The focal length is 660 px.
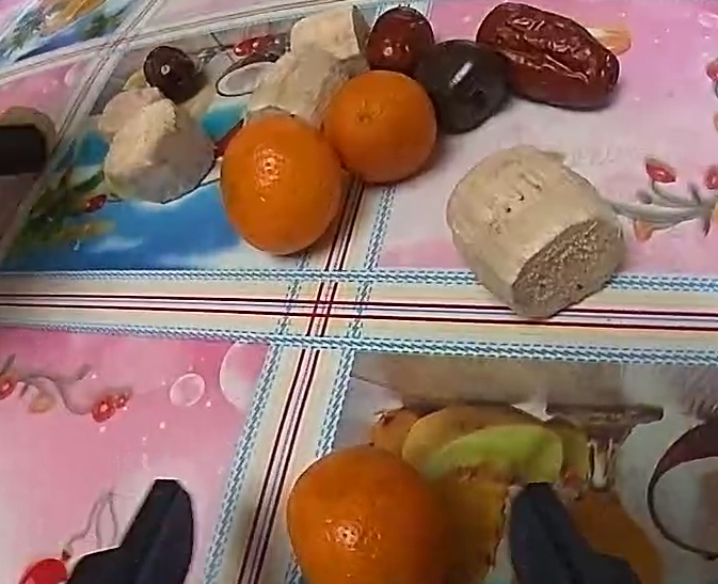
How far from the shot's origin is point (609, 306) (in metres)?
0.147

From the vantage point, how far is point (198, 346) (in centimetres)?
17.2

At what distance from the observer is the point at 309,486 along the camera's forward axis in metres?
0.111

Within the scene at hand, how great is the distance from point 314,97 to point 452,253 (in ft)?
0.209

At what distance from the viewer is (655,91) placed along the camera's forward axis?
184 millimetres

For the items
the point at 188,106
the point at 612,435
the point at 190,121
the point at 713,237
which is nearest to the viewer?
the point at 612,435

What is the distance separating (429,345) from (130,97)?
0.499 ft

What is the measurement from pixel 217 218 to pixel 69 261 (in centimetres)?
5.7

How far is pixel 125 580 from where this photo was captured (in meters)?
0.083

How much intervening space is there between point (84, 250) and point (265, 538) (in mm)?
125

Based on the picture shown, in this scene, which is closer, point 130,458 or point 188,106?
point 130,458

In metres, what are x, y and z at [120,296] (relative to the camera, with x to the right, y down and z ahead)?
(-0.073, 0.001, 0.191)

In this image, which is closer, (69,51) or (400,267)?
(400,267)

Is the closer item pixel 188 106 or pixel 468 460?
pixel 468 460

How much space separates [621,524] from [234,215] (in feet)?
0.393

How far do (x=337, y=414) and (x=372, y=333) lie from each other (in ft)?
0.074

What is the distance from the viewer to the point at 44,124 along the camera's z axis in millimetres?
255

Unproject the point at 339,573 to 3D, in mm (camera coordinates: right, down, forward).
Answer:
(-3, 47, 103)

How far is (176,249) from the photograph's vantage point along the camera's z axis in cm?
19.6

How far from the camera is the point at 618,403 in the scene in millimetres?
133

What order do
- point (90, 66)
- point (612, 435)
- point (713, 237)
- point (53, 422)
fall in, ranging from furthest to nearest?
point (90, 66) → point (53, 422) → point (713, 237) → point (612, 435)

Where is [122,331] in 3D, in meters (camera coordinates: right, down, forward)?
(-0.069, 0.011, 0.183)

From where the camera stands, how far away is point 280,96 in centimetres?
18.6
